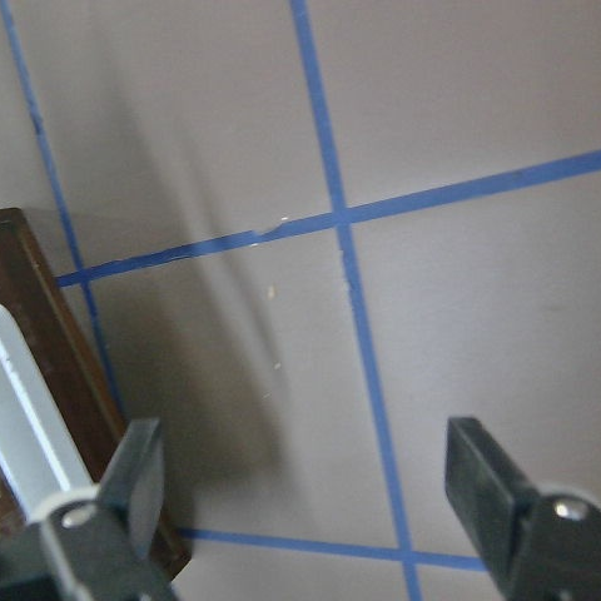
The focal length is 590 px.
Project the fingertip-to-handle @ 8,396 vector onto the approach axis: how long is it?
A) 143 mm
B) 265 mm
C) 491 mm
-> A
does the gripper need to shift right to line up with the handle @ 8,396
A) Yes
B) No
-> B
